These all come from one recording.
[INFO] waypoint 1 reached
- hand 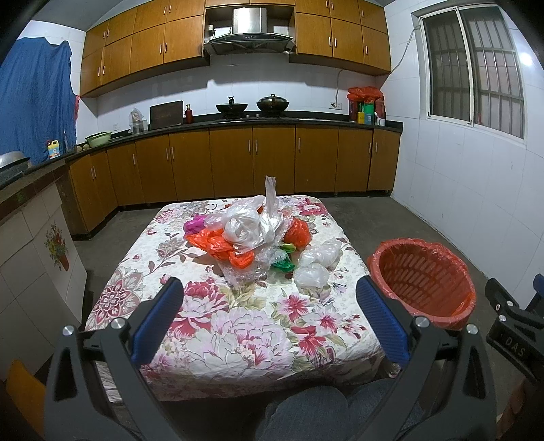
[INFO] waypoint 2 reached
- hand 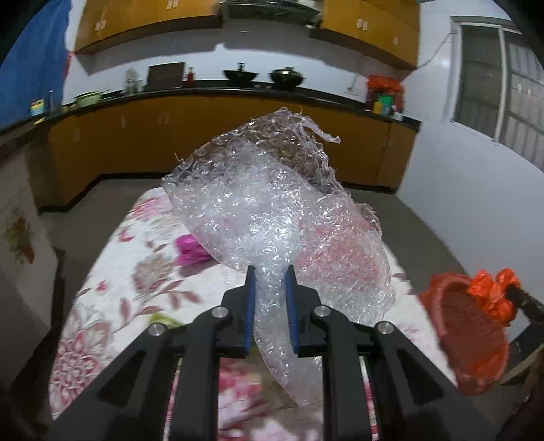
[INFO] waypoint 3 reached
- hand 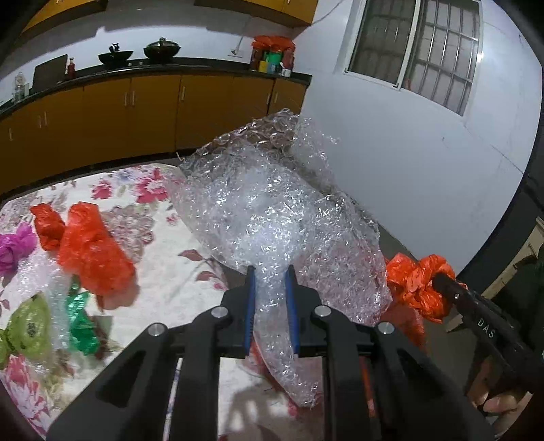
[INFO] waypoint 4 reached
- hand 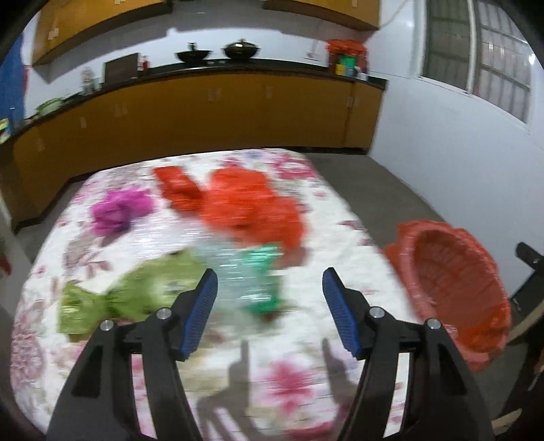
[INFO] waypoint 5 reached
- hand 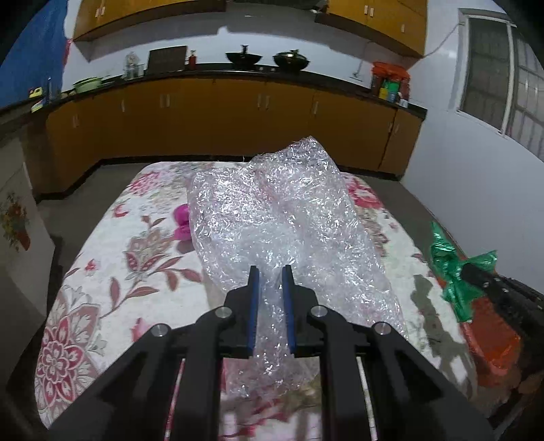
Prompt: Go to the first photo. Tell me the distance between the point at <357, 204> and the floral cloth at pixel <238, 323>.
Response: That's roughly 1.90 meters.

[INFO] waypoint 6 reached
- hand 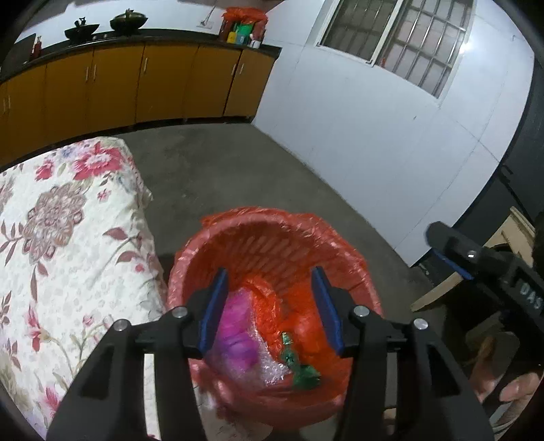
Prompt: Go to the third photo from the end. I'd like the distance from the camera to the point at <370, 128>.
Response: Maybe 1.77 meters.

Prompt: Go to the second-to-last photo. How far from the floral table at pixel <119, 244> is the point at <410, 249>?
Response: Roughly 0.46 meters in a straight line.

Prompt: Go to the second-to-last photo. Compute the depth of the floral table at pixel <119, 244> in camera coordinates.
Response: Around 0.24 meters.

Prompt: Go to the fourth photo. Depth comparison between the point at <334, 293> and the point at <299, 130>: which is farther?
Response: Farther: the point at <299, 130>

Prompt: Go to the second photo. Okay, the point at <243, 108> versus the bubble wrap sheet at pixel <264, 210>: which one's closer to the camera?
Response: The bubble wrap sheet at pixel <264, 210> is the nearer one.

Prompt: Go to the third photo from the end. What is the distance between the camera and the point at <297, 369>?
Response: 0.14 meters.

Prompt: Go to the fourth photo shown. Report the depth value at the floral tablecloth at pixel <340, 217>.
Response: The depth is 0.30 meters.

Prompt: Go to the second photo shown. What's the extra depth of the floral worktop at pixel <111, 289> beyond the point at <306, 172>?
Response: I'd say 0.08 meters.

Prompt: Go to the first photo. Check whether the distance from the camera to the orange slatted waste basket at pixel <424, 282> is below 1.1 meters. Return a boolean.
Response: True

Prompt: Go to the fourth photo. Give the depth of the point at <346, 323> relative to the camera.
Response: I'd say 0.08 meters.

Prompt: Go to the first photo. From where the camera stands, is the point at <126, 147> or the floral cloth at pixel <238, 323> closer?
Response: The floral cloth at pixel <238, 323>, by the look of it.

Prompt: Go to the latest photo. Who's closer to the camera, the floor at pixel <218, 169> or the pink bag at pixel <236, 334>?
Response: The pink bag is closer.

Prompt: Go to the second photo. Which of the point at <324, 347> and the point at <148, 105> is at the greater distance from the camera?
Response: The point at <148, 105> is the more distant one.

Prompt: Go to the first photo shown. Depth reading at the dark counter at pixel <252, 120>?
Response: 1.64 meters, roughly.

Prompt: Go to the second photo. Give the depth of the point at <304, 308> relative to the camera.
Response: Roughly 0.08 meters.

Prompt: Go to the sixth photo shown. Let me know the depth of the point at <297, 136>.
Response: Its depth is about 1.65 meters.

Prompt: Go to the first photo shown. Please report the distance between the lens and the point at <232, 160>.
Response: Around 1.78 meters.

